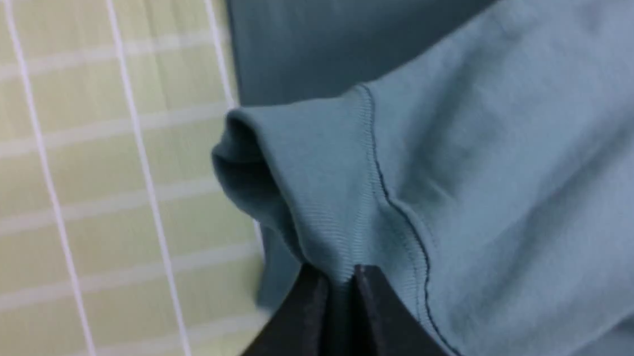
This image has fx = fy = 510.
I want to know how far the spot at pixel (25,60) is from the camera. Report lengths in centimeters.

Looks like 25.2cm.

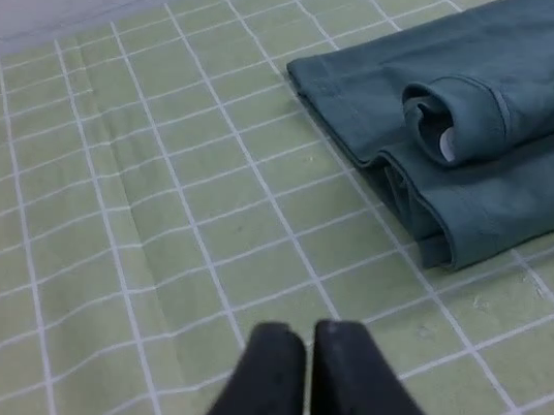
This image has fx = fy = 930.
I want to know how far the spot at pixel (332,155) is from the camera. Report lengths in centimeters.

Looks like 57.1cm.

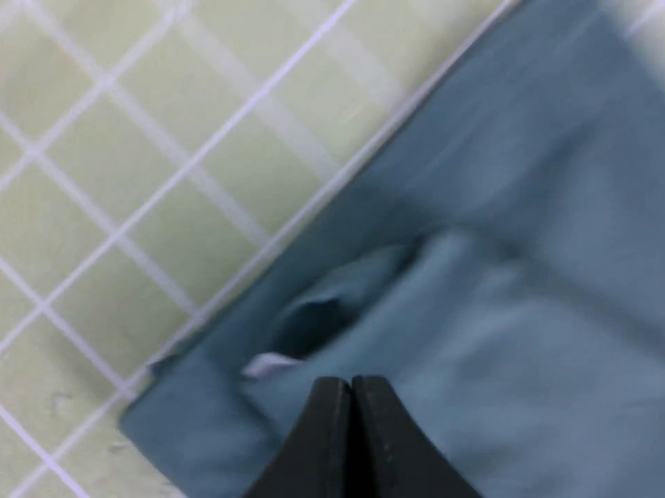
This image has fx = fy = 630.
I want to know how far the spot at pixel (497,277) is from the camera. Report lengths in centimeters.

Looks like 23.1cm.

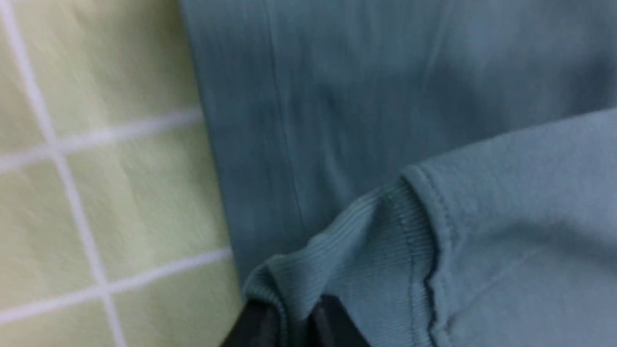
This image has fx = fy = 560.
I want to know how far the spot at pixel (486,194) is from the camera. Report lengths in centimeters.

Looks like 16.0cm.

